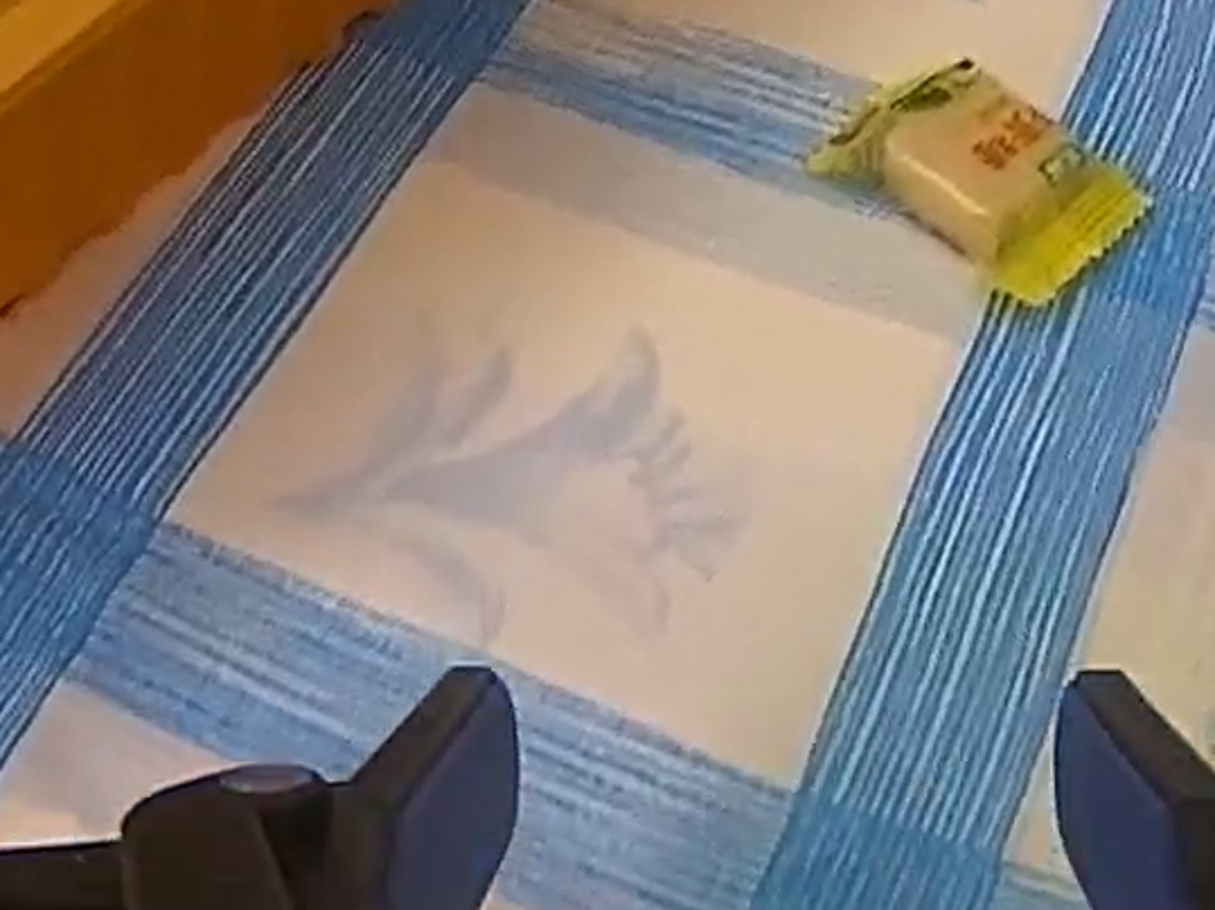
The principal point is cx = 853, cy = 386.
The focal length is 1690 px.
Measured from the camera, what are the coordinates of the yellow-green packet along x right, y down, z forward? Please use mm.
[25, -20, 243]
